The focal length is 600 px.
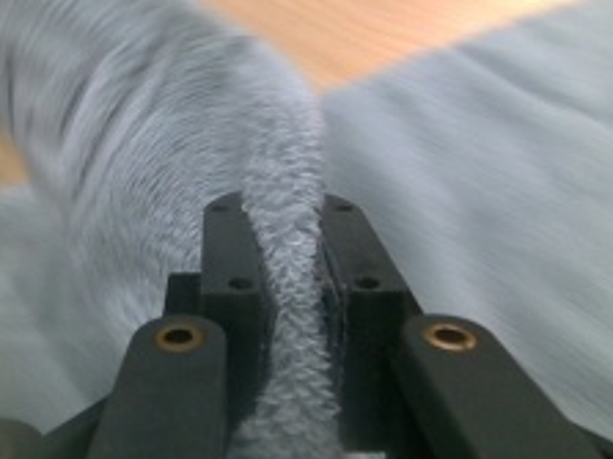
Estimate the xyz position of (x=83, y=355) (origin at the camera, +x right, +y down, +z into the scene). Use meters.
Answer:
(-0.079, 0.045, 0.205)

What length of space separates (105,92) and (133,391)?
12.6 cm

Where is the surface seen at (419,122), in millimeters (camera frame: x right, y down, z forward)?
(49, -48, 276)

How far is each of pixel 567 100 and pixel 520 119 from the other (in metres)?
0.02

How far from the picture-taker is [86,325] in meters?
0.21

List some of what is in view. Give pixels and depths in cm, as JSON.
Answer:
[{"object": "towel", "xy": [608, 218], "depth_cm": 23.5}]

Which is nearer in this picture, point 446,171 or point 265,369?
point 265,369

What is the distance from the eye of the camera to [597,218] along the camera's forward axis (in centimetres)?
23.5

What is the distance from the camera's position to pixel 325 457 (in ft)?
0.28

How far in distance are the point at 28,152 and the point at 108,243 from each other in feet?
0.16

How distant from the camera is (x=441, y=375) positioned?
0.07 metres

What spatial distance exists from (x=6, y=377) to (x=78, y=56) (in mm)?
117

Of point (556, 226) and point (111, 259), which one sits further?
point (556, 226)

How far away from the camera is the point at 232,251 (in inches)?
3.55

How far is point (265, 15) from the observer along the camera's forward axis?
349mm

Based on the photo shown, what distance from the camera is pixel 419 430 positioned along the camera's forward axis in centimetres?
7.2

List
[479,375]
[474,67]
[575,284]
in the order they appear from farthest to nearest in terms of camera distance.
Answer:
[474,67]
[575,284]
[479,375]

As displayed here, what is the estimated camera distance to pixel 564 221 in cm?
23.5
